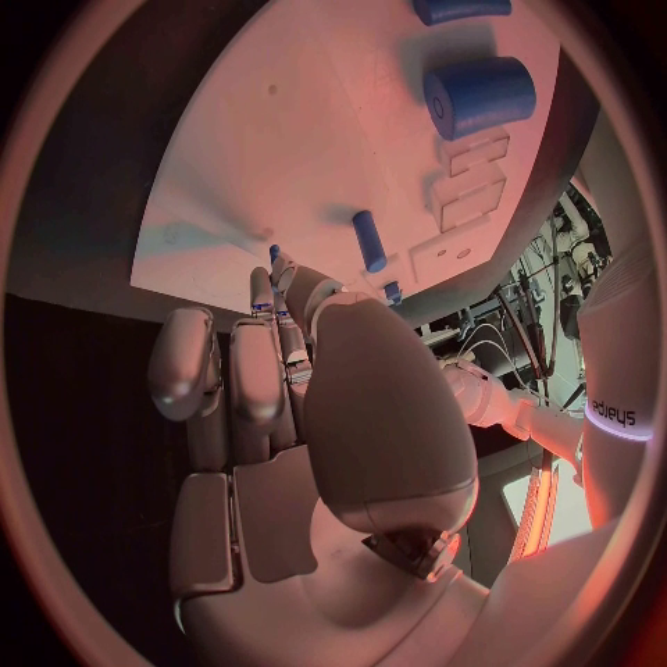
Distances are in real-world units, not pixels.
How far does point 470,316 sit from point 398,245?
1.38m

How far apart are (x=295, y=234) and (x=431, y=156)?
0.396 feet

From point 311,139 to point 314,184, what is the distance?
0.094 ft

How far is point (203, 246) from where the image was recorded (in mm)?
132

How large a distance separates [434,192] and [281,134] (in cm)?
12.3

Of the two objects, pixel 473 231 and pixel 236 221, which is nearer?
pixel 236 221

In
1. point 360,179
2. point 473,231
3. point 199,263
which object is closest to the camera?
point 360,179

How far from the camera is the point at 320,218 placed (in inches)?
5.60

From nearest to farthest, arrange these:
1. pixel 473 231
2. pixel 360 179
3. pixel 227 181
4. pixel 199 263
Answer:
pixel 227 181
pixel 360 179
pixel 199 263
pixel 473 231

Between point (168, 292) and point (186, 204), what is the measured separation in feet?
0.37

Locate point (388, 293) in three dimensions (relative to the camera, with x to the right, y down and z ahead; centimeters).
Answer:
(8.7, -4.6, 26.6)

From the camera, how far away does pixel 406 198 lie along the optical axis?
5.35 inches

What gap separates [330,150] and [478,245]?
25.6cm

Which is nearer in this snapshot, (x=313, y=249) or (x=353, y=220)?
(x=353, y=220)

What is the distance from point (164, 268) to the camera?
0.439 ft

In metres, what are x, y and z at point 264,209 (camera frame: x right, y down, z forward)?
(-0.047, -0.072, 0.121)

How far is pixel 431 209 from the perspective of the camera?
0.15 meters

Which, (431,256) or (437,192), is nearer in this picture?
(437,192)

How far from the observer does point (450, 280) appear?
0.34 metres

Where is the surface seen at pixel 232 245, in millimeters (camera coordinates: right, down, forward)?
(-83, -60, 142)

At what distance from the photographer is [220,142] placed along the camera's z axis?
0.07 m

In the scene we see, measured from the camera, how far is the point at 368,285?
10.53 inches

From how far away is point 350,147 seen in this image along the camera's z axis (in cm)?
9.4
